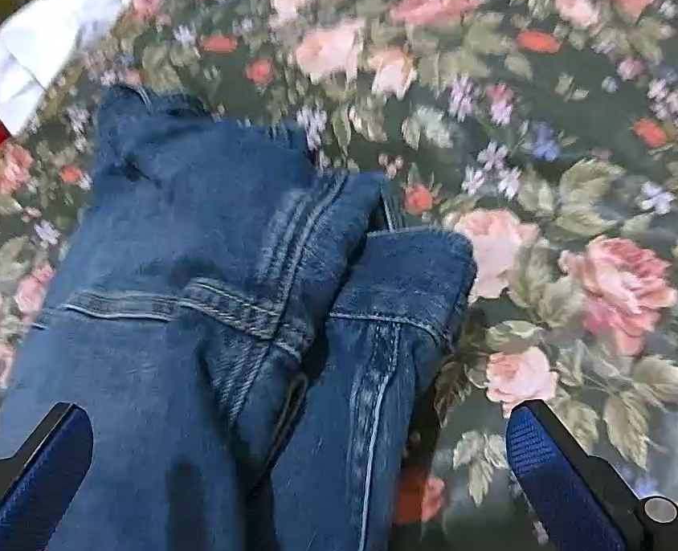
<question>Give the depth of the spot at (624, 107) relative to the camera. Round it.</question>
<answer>roughly 24 centimeters</answer>
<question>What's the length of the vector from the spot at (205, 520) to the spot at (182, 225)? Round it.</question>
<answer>roughly 13 centimeters</answer>
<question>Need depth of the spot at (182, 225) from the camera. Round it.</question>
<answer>roughly 21 centimeters</answer>
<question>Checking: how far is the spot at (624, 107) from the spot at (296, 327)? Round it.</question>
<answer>roughly 23 centimeters</answer>
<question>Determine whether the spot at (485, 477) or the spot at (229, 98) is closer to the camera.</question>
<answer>the spot at (485, 477)</answer>
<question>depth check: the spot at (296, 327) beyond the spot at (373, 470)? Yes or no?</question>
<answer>yes</answer>
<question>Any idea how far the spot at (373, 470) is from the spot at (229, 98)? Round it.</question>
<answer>roughly 28 centimeters</answer>
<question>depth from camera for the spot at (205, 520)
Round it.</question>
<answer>roughly 15 centimeters</answer>
